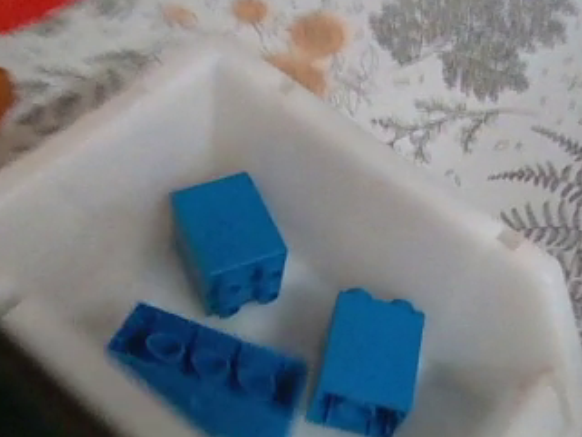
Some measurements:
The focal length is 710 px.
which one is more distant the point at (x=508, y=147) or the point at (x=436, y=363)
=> The point at (x=508, y=147) is deeper.
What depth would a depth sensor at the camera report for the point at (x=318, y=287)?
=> The depth is 11.0 inches.
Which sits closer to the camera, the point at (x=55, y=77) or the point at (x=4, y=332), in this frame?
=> Going with the point at (x=4, y=332).
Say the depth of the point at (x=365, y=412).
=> Somewhere near 9.4 inches.
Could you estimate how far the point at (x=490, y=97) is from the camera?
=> The camera is 14.3 inches from the point at (x=490, y=97).
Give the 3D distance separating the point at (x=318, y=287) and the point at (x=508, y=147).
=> Straight line: 5.1 inches.
